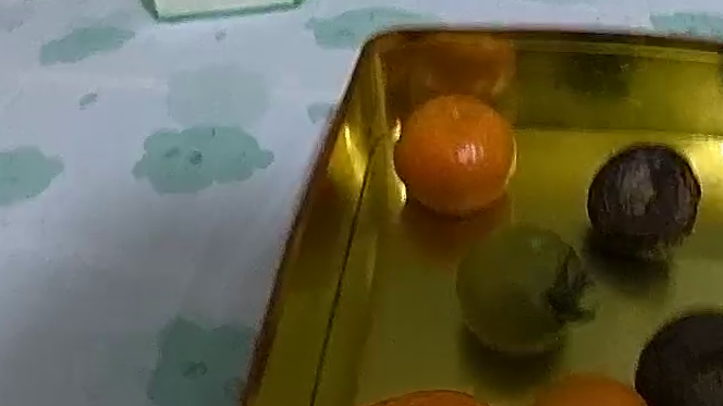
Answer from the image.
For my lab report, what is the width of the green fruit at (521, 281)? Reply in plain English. 37 mm or so.
